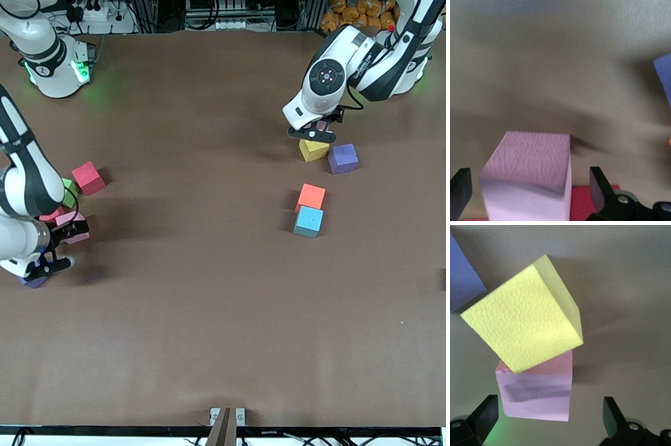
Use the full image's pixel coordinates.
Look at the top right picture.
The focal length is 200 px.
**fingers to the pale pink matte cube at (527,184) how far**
39mm

